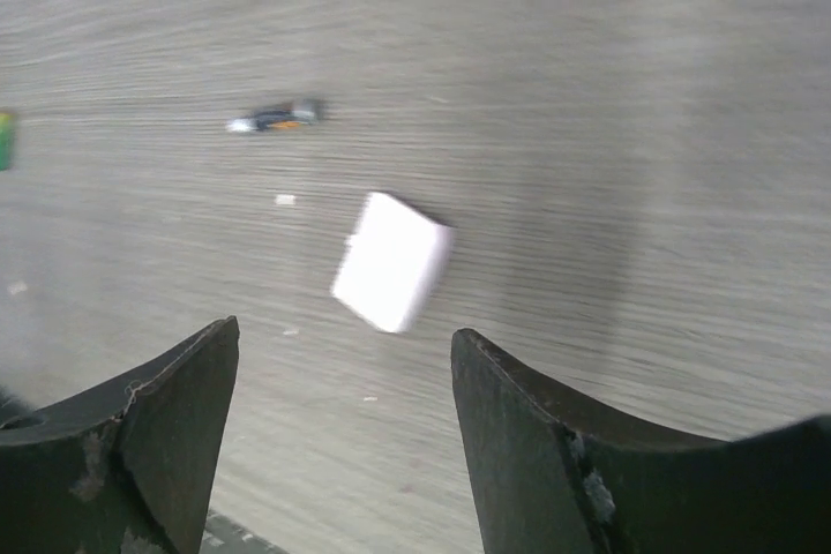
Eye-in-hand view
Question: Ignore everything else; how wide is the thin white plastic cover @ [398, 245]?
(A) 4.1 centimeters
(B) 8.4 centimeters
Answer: A

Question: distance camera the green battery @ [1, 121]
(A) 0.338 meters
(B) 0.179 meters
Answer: A

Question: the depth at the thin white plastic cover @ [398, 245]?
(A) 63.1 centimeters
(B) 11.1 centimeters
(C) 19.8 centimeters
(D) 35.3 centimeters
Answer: C

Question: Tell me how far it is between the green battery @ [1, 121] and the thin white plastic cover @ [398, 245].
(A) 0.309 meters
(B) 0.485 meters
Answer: A

